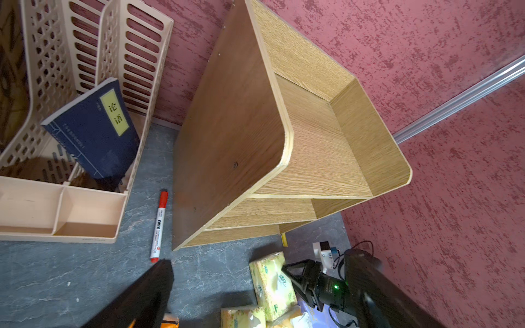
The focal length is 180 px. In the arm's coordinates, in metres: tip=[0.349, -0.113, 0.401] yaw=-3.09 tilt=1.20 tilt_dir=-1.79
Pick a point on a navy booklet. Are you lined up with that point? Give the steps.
Navy booklet: at (93, 133)
Spot straight below the gripper: (146, 299)
Offset right in the image ≈ -0.174 m
Offset up in the image ≈ 0.218 m
Image right, in the arm's axes = (cos(yaw), sin(yaw)) = (cos(-3.09), sin(-3.09)) = (-0.999, -0.052)
Image up, in the arm's axes = (-sin(yaw), cos(yaw)) = (0.052, -0.999)
Move = offset right × image right + offset up × image up = -0.174 × (-0.999, -0.052) + 0.218 × (0.052, -0.999) = (0.185, -0.209) m
Goal = tip + move = (0.349, -0.113) + (0.185, -0.209) = (0.534, -0.322) m
Length of the move = √(0.185² + (-0.209)²) = 0.279 m
Lined up (within 0.02 m)? 0.279 ≥ 0.02, so no
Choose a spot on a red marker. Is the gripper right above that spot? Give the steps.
Red marker: at (159, 224)
Spot straight below the gripper: (146, 299)
Offset right in the image ≈ -0.019 m, ignoring height (the point only appears right of the landing spot because of the viewpoint)
Offset up in the image ≈ 0.129 m
Image right, in the arm's axes = (cos(yaw), sin(yaw)) = (cos(-3.09), sin(-3.09)) = (-0.999, -0.052)
Image up, in the arm's axes = (-sin(yaw), cos(yaw)) = (0.052, -0.999)
Move = offset right × image right + offset up × image up = -0.019 × (-0.999, -0.052) + 0.129 × (0.052, -0.999) = (0.026, -0.128) m
Goal = tip + move = (0.349, -0.113) + (0.026, -0.128) = (0.375, -0.241) m
Length of the move = √(0.026² + (-0.128)²) = 0.131 m
Lined up (within 0.02 m)? 0.131 ≥ 0.02, so no
